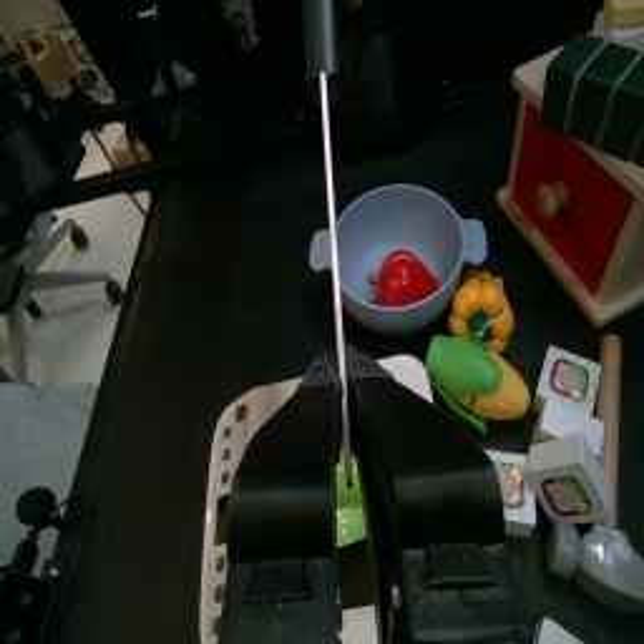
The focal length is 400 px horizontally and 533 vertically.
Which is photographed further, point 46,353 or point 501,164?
point 46,353

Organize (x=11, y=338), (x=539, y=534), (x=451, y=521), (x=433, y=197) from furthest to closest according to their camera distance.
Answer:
(x=11, y=338) > (x=433, y=197) > (x=539, y=534) > (x=451, y=521)

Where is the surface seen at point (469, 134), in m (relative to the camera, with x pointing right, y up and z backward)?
(0.183, 0.176, -0.497)

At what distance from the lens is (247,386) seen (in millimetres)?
358

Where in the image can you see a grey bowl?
(340, 245)

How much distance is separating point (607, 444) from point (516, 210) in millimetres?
196

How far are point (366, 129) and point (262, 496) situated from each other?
1.548 feet

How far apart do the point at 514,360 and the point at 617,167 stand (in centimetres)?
12.7

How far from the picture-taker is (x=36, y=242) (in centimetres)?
126.9

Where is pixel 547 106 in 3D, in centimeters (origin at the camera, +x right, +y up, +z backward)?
(17.1, 12.3, -30.0)

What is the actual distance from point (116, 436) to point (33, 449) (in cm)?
19.7

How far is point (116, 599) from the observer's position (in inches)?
11.10

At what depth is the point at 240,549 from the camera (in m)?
0.071

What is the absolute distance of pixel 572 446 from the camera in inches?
9.59

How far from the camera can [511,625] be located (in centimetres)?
6.5

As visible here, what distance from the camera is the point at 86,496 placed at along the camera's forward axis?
0.329 meters

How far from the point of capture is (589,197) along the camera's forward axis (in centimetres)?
31.2

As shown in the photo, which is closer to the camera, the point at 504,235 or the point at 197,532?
the point at 197,532
